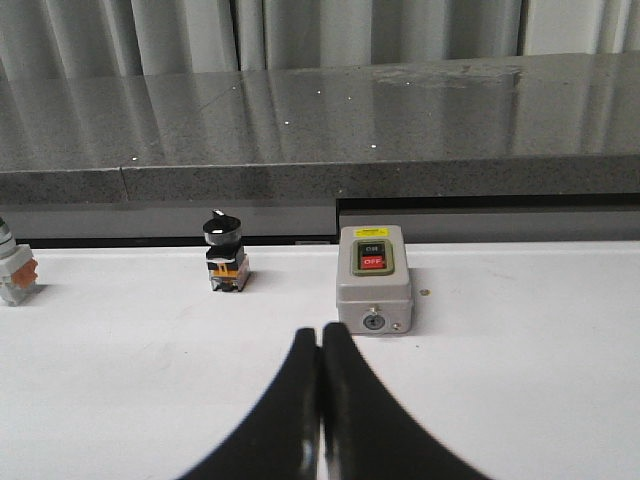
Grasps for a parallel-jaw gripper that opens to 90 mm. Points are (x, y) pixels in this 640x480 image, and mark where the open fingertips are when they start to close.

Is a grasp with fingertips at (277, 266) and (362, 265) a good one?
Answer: No

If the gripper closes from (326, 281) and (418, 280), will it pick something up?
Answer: Yes

